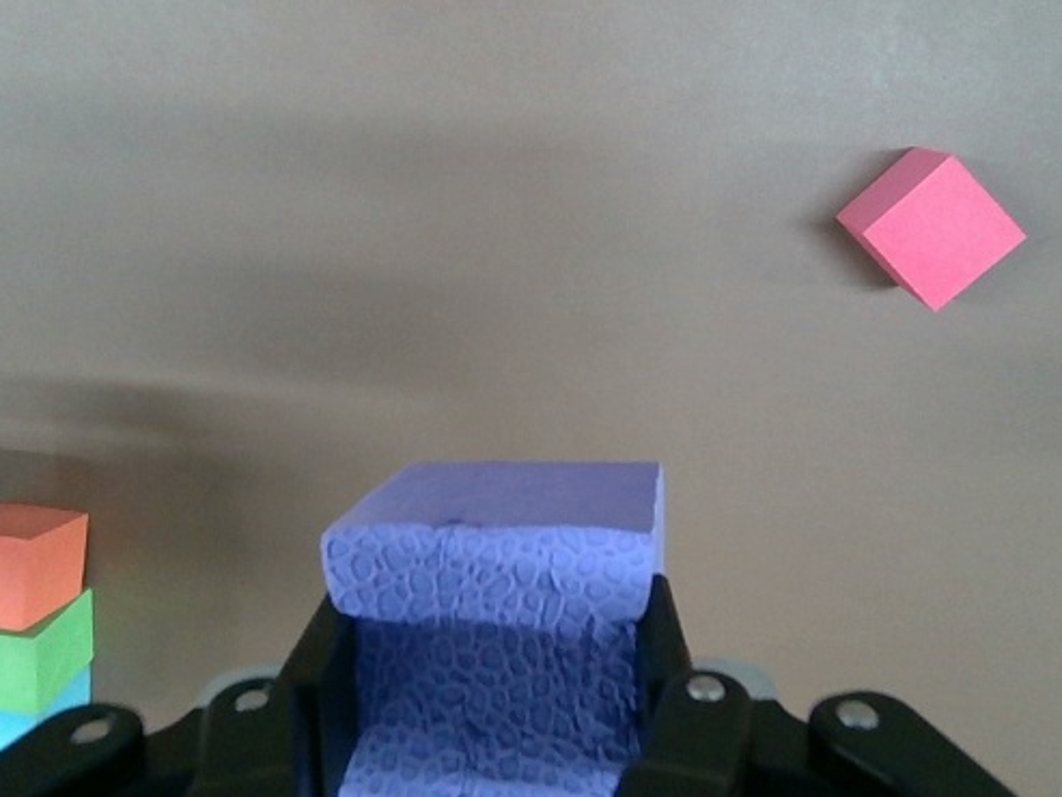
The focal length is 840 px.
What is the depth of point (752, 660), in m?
0.56
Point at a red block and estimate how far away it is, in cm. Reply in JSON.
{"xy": [14, 567], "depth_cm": 51.8}
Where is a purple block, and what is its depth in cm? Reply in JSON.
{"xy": [498, 541], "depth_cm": 13.6}
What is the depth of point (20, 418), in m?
0.57
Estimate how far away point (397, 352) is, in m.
0.53
